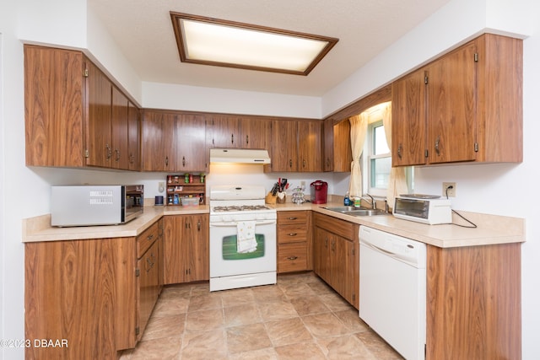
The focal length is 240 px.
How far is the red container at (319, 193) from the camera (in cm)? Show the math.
Edge pixels: (319, 179), (319, 204)
True size ≈ 35.8 cm
Size in pixels = 204 - 179 = 25 px
Depth = focal length · true size / size in pixels = 240 · 35.8 / 25 = 343.7 cm
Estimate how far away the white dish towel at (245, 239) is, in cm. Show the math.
Edge pixels: (246, 221), (247, 253)
True size ≈ 37.1 cm
Size in pixels = √((247 - 246)² + (253 - 221)²) = 32 px
Depth = focal length · true size / size in pixels = 240 · 37.1 / 32 = 278.2 cm
